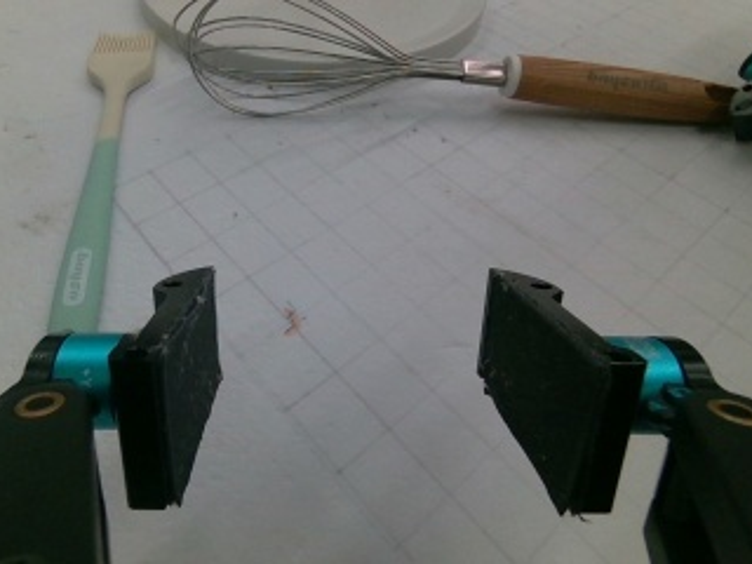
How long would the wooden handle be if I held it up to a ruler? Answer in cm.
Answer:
10.6 centimeters.
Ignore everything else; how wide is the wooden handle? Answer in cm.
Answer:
2.0 centimeters or so.
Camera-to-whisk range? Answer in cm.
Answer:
24.9 centimeters, roughly.
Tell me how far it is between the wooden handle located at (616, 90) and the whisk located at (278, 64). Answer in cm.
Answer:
Best guess: 15.8 centimeters.
